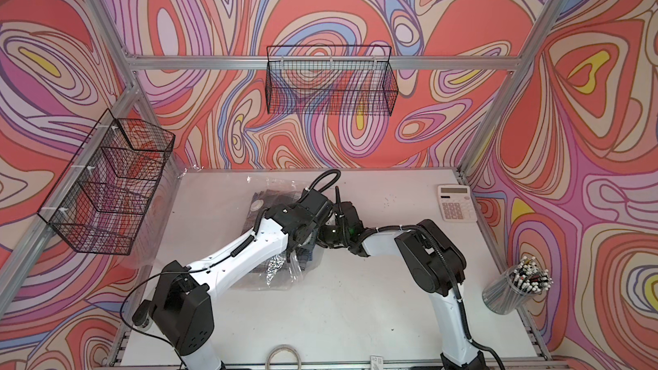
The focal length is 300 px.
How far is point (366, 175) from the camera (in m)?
1.22
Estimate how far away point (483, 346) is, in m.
0.65
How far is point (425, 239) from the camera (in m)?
0.65
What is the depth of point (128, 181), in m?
0.95
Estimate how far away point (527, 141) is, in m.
0.89
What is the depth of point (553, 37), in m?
0.82
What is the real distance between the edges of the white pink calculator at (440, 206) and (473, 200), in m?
0.12
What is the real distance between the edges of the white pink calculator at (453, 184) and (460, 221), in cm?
15.1
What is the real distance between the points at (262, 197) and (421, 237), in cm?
59.1
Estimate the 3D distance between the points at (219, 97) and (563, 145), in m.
1.01
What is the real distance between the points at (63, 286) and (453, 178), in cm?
129.4
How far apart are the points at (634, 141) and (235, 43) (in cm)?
98.4
